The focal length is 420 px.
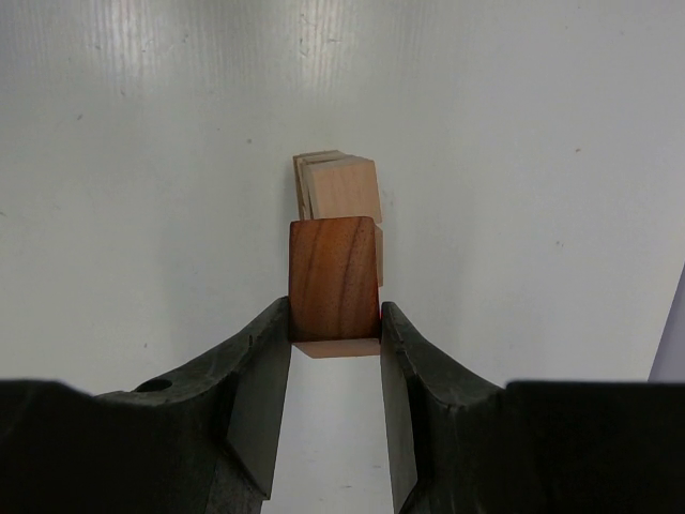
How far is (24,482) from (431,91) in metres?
0.326

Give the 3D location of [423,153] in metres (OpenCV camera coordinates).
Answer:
(0.056, -0.079, 0.329)

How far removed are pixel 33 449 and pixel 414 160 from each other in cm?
31.8

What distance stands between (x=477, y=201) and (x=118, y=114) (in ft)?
0.908

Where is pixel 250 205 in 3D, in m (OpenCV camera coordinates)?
(-0.076, -0.038, 0.319)

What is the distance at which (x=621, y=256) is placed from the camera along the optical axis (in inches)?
15.35

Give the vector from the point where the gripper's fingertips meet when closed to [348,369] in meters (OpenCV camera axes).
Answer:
(0.003, 0.085, 0.230)

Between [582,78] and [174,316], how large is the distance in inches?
14.81

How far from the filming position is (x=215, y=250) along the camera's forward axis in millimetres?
325

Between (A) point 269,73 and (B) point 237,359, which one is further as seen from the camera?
(A) point 269,73

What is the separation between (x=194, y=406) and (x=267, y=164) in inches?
10.69

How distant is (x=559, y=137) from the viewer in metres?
0.343

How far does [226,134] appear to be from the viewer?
0.300 m

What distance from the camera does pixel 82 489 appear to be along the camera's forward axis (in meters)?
0.040

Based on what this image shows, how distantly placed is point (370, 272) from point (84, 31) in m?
0.266

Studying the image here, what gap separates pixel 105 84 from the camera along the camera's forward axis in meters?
0.278

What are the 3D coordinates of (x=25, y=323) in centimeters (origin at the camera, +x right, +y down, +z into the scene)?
(-24.9, 5.3, 31.8)

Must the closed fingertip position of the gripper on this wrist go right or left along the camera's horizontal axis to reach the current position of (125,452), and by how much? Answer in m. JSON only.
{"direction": "left", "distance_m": 0.020}

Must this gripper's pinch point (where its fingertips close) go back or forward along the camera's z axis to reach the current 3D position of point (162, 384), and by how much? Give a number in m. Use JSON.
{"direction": "back", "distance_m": 0.076}

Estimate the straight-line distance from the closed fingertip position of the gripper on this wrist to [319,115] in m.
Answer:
0.199

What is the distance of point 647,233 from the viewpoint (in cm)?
38.7

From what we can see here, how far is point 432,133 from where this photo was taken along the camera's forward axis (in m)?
0.325

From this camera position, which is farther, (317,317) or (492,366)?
(492,366)

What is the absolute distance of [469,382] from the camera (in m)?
0.075

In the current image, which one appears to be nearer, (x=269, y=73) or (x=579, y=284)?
(x=269, y=73)

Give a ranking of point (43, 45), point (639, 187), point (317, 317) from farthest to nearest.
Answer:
point (639, 187) > point (43, 45) > point (317, 317)

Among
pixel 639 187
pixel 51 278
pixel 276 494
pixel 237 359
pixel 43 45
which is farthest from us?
pixel 276 494
